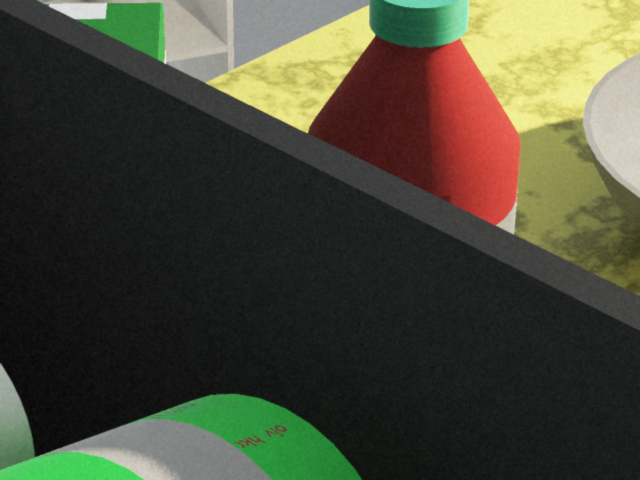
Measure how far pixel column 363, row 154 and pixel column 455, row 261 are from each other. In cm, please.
19.4
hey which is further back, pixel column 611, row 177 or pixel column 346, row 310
pixel column 611, row 177
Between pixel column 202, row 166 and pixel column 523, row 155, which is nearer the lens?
pixel column 202, row 166
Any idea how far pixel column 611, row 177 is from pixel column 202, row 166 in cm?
32.1
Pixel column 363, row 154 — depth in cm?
59.7
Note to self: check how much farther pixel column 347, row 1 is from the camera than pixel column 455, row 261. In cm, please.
248.6
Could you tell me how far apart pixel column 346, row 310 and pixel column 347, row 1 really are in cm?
248.1
